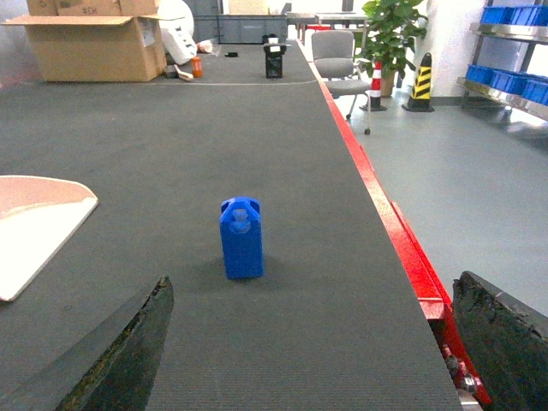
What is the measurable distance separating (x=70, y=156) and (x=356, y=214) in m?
0.648

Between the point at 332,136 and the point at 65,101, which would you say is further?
the point at 65,101

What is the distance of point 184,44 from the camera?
6.338 feet

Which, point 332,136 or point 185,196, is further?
point 332,136

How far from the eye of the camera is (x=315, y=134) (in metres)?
0.895

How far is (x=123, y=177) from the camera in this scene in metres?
0.676

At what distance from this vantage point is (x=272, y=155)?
0.776 metres

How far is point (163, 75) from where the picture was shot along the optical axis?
1.619 metres

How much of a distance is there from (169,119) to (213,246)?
670 mm

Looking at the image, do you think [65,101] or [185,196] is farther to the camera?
[65,101]

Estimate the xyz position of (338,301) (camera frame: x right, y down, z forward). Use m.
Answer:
(0.066, 0.101, 0.383)

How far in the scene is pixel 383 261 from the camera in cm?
44.4

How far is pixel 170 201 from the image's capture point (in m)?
0.591

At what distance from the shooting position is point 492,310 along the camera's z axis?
0.081m

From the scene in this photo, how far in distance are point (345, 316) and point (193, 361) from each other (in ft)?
0.528

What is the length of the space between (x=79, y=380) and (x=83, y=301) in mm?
383

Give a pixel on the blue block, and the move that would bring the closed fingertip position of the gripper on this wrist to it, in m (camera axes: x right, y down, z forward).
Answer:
(241, 239), offset (-0.051, 0.008, 0.284)

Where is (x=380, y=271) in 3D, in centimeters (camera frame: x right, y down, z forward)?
(12.7, 7.4, 42.8)
